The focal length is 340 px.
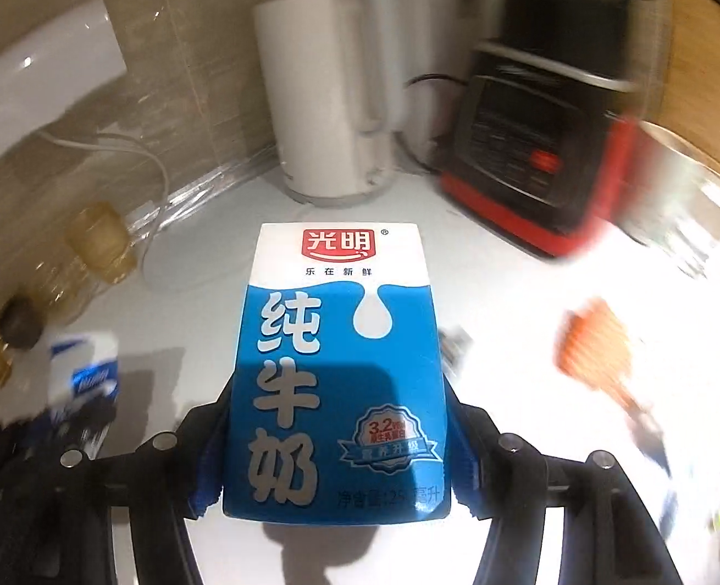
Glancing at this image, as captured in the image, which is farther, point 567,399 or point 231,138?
point 231,138

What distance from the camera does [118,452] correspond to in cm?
21.2

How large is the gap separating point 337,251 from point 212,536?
0.213 meters

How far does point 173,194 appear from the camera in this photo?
0.407 metres

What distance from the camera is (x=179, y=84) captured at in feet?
1.062

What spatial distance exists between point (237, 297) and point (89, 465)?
0.269 meters

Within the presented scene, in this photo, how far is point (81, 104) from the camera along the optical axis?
0.793 ft

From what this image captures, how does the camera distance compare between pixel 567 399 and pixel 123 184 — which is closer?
pixel 567 399

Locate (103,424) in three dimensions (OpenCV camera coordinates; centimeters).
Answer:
(-12.9, 6.8, 12.6)

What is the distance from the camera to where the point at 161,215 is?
1.328 ft

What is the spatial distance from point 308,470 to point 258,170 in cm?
47.5

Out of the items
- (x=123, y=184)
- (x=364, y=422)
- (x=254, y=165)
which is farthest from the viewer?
(x=254, y=165)

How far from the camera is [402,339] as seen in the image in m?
0.102

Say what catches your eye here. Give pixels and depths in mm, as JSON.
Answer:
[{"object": "wrapper", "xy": [82, 374], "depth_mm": 138}]

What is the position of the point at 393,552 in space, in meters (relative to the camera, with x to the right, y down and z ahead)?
(0.025, 0.164, 0.168)

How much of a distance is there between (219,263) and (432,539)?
0.331m

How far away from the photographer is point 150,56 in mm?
274

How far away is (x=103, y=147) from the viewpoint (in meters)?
0.296
